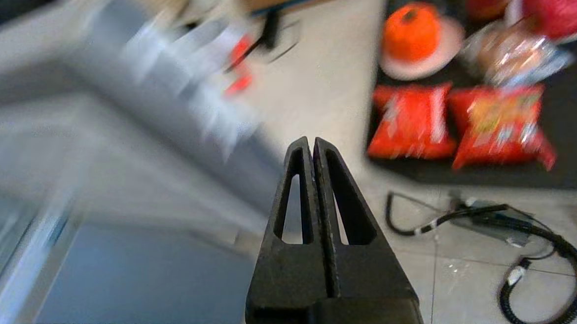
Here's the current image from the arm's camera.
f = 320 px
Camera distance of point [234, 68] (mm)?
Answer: 666
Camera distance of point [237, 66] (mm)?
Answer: 668
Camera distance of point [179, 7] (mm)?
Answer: 799
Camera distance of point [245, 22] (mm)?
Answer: 713
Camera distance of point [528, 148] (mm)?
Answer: 338
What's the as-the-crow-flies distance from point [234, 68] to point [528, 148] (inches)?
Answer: 20.8
